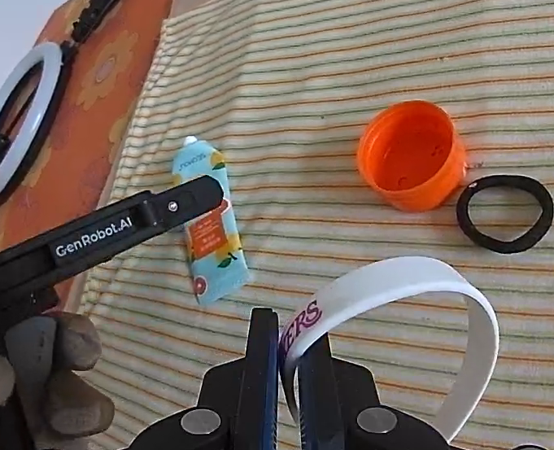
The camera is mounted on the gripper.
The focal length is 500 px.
(1) Out of the white wristband at column 411, row 337 and the spot at pixel column 263, row 377, which one is the farther away?
Solution: The white wristband at column 411, row 337.
(2) The spot at pixel column 279, row 148 is less than 200 mm from camera, true?
Solution: No.
(3) Estimate the true distance between the white wristband at column 411, row 337 and the spot at pixel column 9, row 307. Give it in millimetres.
Solution: 164 mm.
(4) Given the spot at pixel column 171, row 439 and the spot at pixel column 9, row 307, return the one farther from the camera.
Solution: The spot at pixel column 9, row 307.
(5) How much more distant from the viewpoint is the spot at pixel column 62, row 345 than the spot at pixel column 346, row 394, in millimetres?
Solution: 128 mm.
